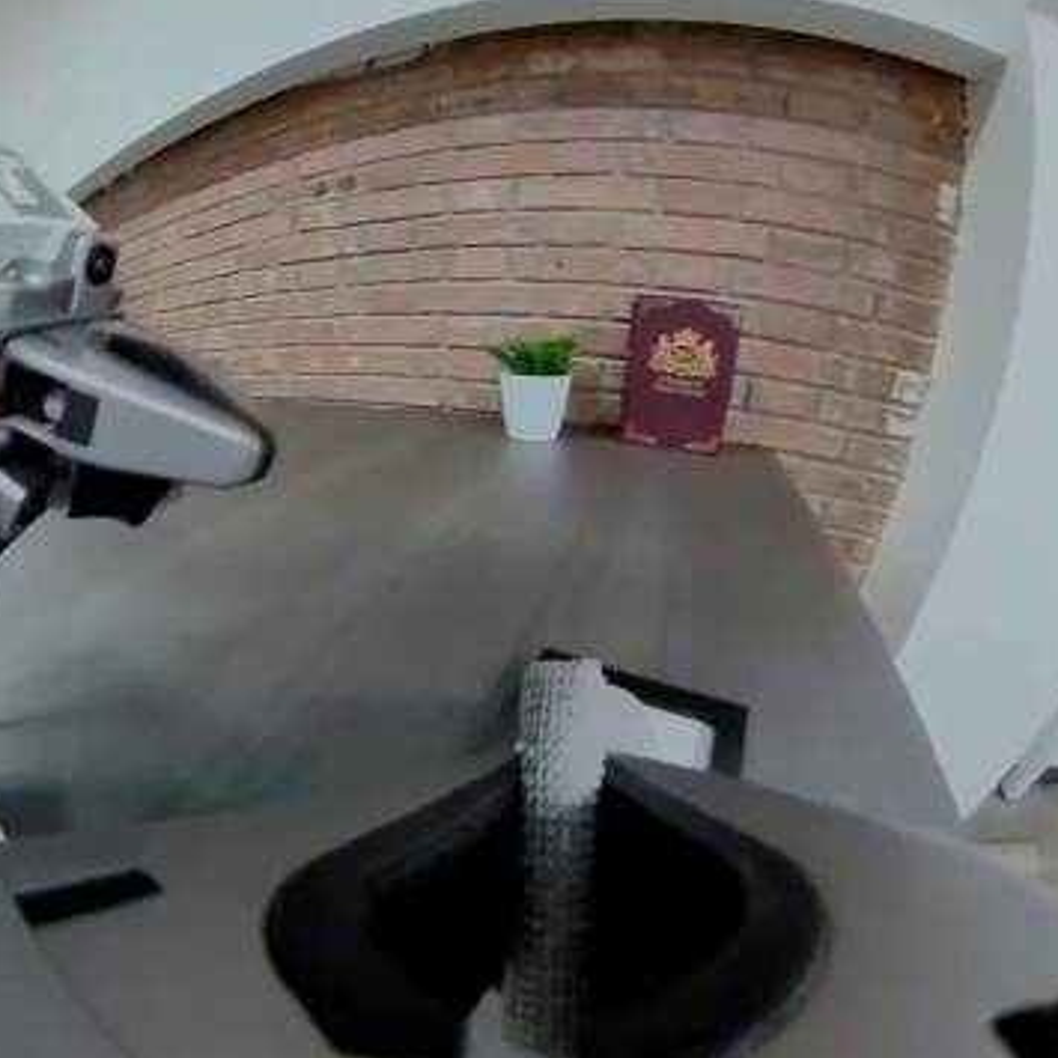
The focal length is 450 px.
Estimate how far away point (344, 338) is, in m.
0.841
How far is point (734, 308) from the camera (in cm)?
56.5
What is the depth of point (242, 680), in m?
0.216
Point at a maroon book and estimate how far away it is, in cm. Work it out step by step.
Position in the image: (683, 347)
Edge pixels: (627, 365), (730, 381)
Size in pixels = √((730 - 627)² + (381 - 365)²) = 104 px
Physical size ≈ 15.2 cm
Distance from the camera = focal length · physical size / size in pixels = 450 · 15.2 / 104 = 65.8 cm
